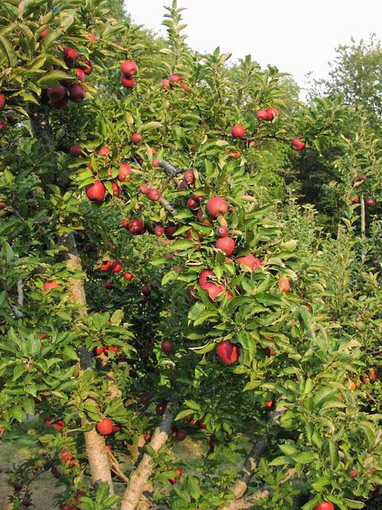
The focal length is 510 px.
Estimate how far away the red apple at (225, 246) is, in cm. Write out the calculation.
Edge pixels: (227, 236), (227, 256)
Actual size ≈ 8.0 cm
Apparent size = 256 - 236 = 20 px
Distance from the camera = focal length * actual size / apparent size = 510 * 8.0 / 20 = 204.0 cm
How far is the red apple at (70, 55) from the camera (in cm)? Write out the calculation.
Edge pixels: (69, 47), (69, 66)
Actual size ≈ 9.1 cm
Apparent size = 66 - 47 = 19 px
Distance from the camera = focal length * actual size / apparent size = 510 * 9.1 / 19 = 244.3 cm
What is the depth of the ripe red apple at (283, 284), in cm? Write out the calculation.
Edge pixels: (284, 277), (284, 292)
Actual size ≈ 6.6 cm
Apparent size = 292 - 277 = 15 px
Distance from the camera = focal length * actual size / apparent size = 510 * 6.6 / 15 = 224.4 cm
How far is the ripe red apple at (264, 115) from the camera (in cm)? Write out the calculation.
Edge pixels: (256, 114), (272, 114)
Actual size ≈ 11.8 cm
Apparent size = 272 - 256 = 16 px
Distance from the camera = focal length * actual size / apparent size = 510 * 11.8 / 16 = 376.1 cm
